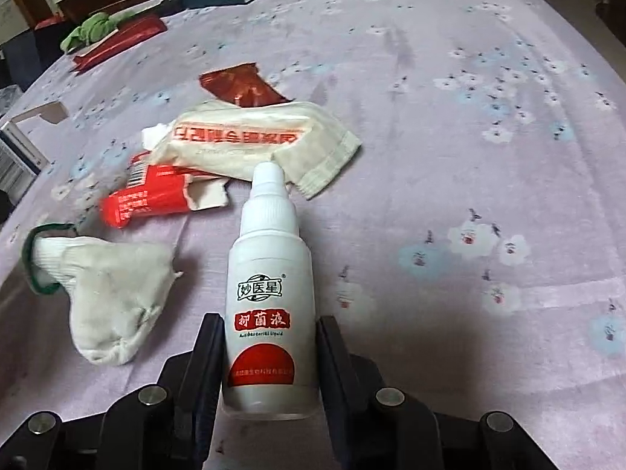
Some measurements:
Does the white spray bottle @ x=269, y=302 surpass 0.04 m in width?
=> No.
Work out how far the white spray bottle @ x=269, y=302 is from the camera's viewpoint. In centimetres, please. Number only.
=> 11.1
